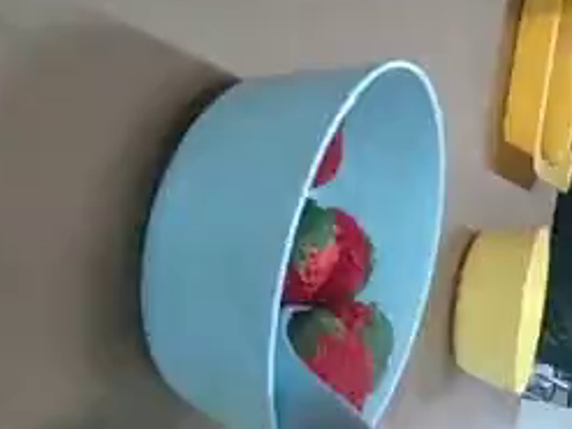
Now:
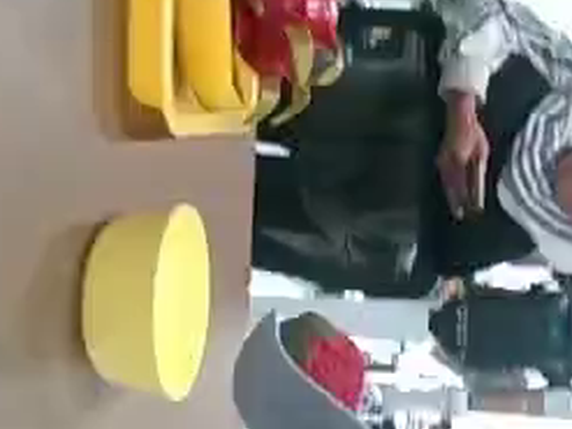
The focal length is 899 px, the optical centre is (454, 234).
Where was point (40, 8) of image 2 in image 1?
[476, 46]
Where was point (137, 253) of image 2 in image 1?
[511, 259]
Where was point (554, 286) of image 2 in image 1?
out of view
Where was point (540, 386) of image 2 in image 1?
out of view
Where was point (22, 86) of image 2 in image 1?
[459, 103]
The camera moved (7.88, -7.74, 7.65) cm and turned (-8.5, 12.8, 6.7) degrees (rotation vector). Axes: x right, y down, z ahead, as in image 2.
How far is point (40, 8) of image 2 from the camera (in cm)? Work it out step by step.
In image 1: (476, 46)
Lens distortion: small
Without the rotation = (476, 46) rotated by (8.5, -12.8, -6.7) degrees = (237, -94)
Disparity in x = 237 - 40 = 197 px
Pixels from centre = 237 - 454 = -217 px
Depth = (focal length * move right - pixels from centre * move ahead) / disparity = (899 * 7.88 - (-217) * 7.65) / 197 = (7084.12 - (-1660.05)) / 197 = 8744.17 / 197 = 44.4 cm
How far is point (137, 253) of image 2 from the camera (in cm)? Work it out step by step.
In image 1: (511, 259)
Lens distortion: small
Without the rotation = (511, 259) rotated by (8.5, -12.8, -6.7) degrees = (303, 129)
Disparity in x = 303 - 137 = 166 px
Pixels from centre = 303 - 454 = -151 px
Depth = (focal length * move right - pixels from centre * move ahead) / disparity = (899 * 7.88 - (-151) * 7.65) / 166 = (7084.12 - (-1155.15)) / 166 = 8239.27 / 166 = 49.6 cm
